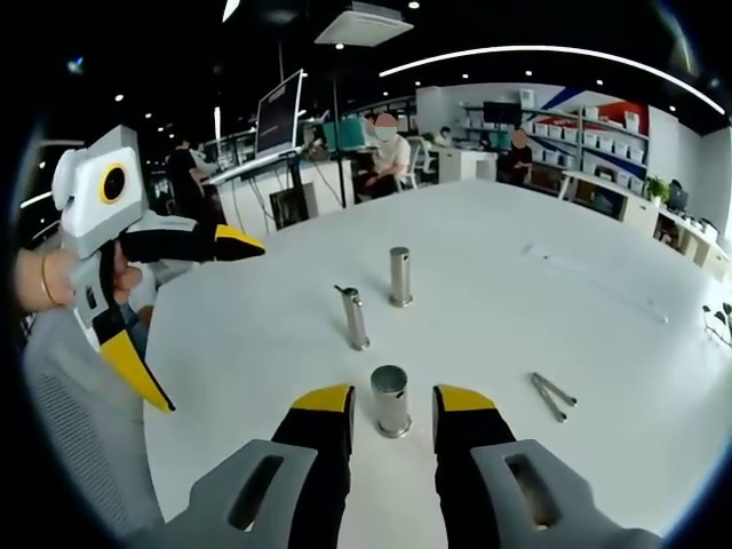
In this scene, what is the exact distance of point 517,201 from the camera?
0.630 metres

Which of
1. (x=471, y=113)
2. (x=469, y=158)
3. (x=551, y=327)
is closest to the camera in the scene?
(x=551, y=327)

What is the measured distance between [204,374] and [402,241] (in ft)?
1.151

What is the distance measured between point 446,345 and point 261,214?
1.910 meters

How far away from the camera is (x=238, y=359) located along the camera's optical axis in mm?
207

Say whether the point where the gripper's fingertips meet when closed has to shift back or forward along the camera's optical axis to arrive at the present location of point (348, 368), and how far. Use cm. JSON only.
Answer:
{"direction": "forward", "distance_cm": 7.3}

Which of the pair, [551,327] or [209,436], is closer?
[209,436]

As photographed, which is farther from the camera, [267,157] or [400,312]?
[267,157]

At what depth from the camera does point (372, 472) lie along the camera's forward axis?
4.76 inches

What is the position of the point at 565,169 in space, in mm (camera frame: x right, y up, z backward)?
(3528, 2085, -3257)

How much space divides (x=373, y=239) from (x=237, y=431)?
0.358 metres

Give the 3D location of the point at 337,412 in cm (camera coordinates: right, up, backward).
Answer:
(-1.6, -5.1, -8.2)

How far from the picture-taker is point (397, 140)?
2.043 meters

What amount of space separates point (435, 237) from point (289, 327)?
0.945 feet

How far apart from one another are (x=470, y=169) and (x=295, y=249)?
10.867 ft

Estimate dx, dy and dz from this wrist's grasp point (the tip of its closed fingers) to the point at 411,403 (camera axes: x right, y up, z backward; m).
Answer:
(0.020, -0.033, -0.041)

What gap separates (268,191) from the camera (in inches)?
66.52

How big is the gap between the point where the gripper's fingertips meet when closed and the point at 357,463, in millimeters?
64

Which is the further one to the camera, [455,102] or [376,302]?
[455,102]

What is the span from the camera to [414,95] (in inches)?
178.04

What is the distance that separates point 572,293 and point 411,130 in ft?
19.616

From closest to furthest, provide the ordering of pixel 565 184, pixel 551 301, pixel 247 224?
pixel 551 301
pixel 247 224
pixel 565 184

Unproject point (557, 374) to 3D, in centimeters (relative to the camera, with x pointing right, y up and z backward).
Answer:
(15.9, -8.6, -16.3)

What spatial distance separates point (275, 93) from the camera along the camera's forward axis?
0.553 metres

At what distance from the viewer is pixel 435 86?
426.9cm

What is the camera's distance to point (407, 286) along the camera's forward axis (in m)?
0.256

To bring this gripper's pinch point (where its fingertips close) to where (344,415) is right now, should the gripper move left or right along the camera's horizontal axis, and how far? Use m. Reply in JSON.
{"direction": "left", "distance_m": 0.017}
